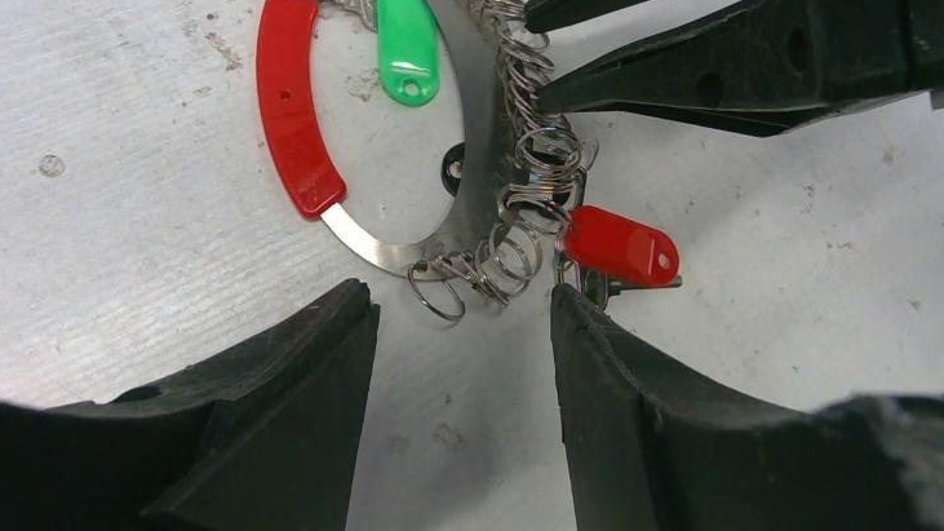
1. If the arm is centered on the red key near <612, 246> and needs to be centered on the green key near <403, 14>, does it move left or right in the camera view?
left
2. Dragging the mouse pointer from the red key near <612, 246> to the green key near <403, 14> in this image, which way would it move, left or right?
left
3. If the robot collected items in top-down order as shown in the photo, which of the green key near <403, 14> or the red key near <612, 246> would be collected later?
the red key
